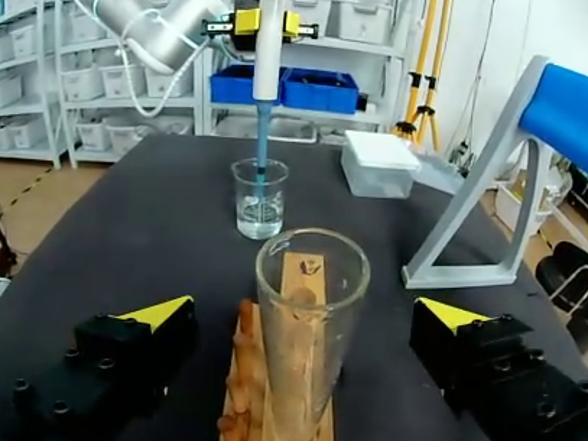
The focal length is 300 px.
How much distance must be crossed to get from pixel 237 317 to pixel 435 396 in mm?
198

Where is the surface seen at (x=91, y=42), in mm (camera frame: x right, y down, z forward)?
(-1337, -1105, 1399)

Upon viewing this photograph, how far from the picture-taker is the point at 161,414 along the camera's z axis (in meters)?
0.189

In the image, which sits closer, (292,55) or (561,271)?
(561,271)

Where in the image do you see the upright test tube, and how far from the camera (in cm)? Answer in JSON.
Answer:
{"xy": [309, 328], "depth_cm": 6.6}

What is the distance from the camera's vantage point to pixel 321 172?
53.7 cm

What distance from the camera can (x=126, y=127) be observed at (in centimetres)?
173.4

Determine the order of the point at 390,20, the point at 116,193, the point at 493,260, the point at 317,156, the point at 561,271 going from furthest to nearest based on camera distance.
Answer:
the point at 390,20, the point at 561,271, the point at 317,156, the point at 116,193, the point at 493,260

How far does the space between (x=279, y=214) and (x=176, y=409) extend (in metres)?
0.249

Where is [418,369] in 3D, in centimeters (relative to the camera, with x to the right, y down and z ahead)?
(11.1, 13.8, 23.8)

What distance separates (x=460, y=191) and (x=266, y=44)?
9.22 inches

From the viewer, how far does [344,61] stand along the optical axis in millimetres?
1971

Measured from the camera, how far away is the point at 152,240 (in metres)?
0.353

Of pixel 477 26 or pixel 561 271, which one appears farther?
pixel 477 26

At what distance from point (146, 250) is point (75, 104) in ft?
6.798

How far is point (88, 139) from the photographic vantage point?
6.193 feet

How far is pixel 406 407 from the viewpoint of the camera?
0.685 feet

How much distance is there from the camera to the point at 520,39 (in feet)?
5.564
